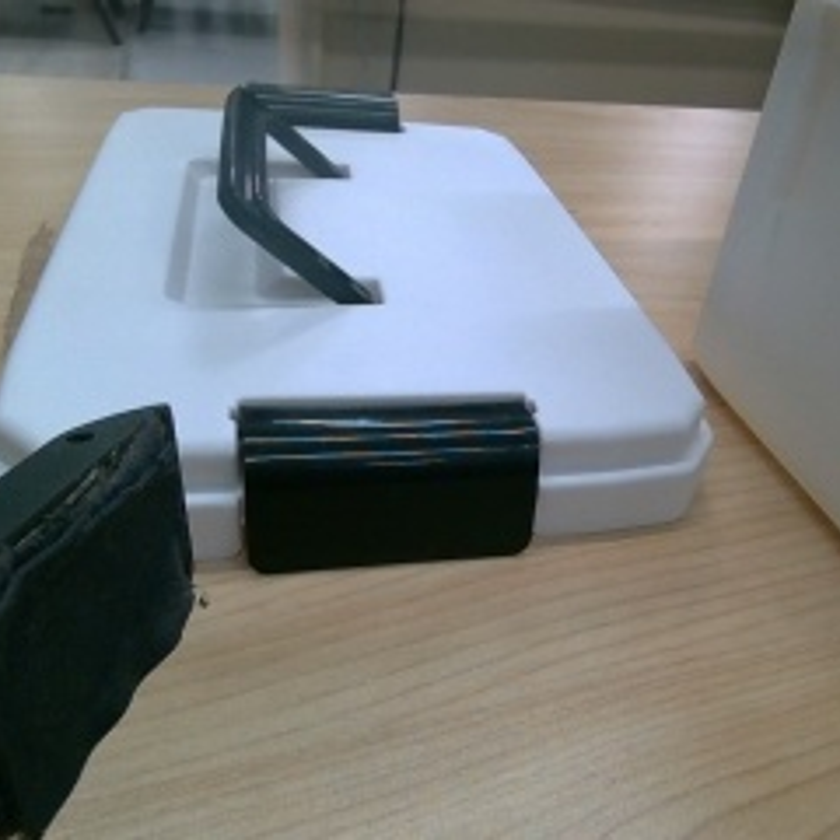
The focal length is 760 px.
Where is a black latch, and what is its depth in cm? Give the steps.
Pixel: (383, 484)
Edges: (244, 487), (538, 479)
Apparent size = sqrt((538 - 244)**2 + (487 - 479)**2) = 294 px
Real size ~ 6.5 cm
Distance from the camera = focal length * real size / apparent size = 760 * 6.5 / 294 = 16.8 cm
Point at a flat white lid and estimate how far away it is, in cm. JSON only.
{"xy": [355, 299], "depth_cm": 21.4}
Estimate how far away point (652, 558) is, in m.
0.19
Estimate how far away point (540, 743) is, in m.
0.15
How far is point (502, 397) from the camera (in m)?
0.19
